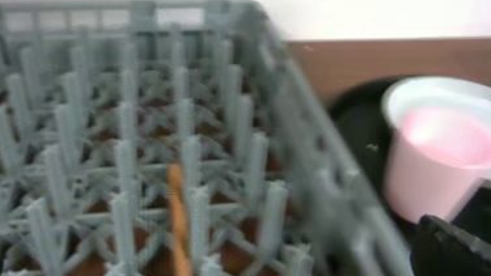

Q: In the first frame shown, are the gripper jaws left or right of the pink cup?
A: left
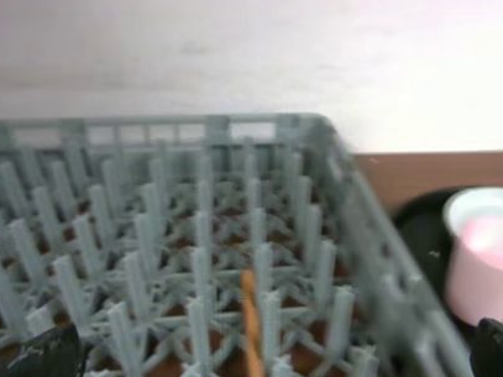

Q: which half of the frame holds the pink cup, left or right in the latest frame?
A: right
